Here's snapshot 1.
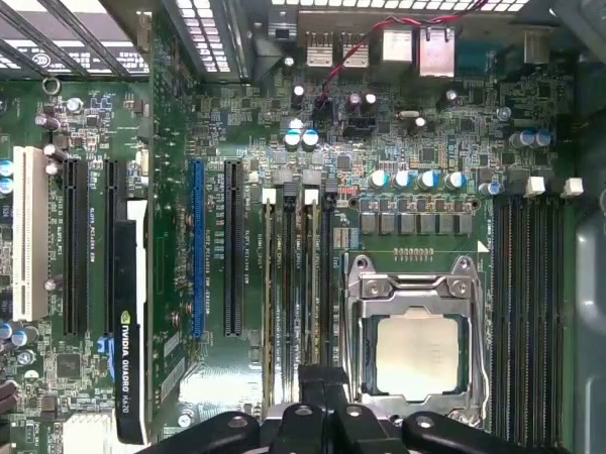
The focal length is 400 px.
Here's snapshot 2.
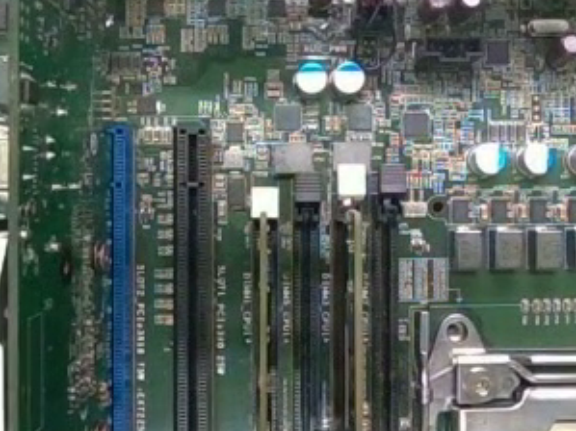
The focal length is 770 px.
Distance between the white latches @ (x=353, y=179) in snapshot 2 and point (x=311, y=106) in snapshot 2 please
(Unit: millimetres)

around 29mm

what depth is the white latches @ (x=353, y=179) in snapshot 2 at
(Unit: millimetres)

around 180mm

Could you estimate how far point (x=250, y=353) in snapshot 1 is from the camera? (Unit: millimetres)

around 210mm

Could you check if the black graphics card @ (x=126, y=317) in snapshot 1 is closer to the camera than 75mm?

nope

